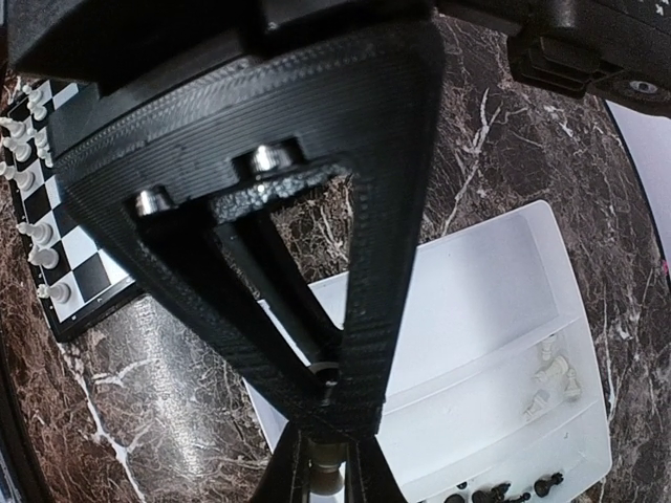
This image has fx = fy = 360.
Given point (544, 135) and point (37, 181), return the one farther from the camera.
=> point (544, 135)
How far away from the viewer does point (532, 432) sit in inches? No need to be exact. Digits only.
=> 10
From where this photo was taken, how far away is point (151, 193) in inches? No need to be exact. Digits only.
=> 2
How far does point (202, 161) lie from the point of view of this shot in inches? No need to be exact. Digits only.
=> 2
I'm trying to figure out if point (259, 319) or point (625, 214) is closer to the camera. Which?
=> point (259, 319)
